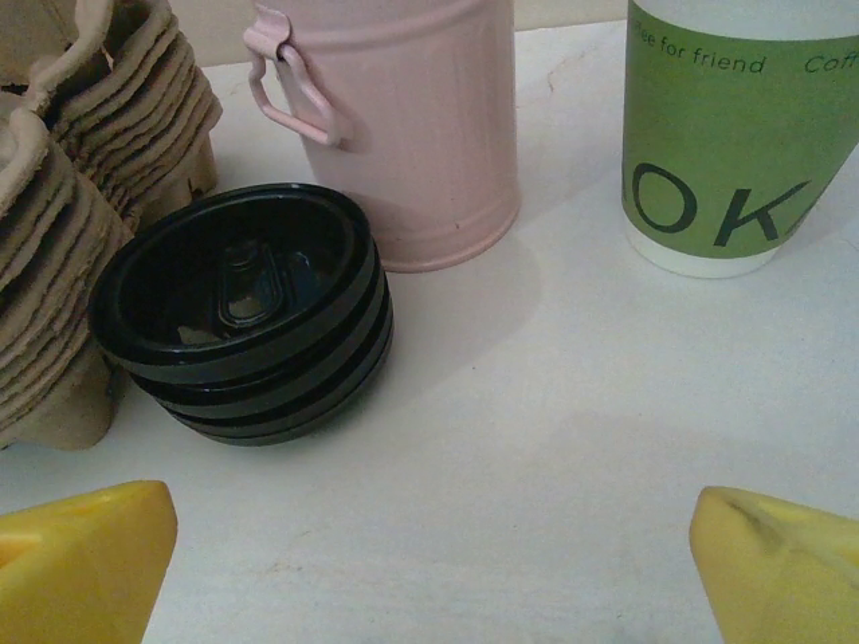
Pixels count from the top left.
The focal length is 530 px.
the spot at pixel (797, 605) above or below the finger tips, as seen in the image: below
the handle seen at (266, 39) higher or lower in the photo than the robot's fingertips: higher
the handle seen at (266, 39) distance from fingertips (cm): 14.3
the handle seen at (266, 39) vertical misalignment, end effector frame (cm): up by 7.7
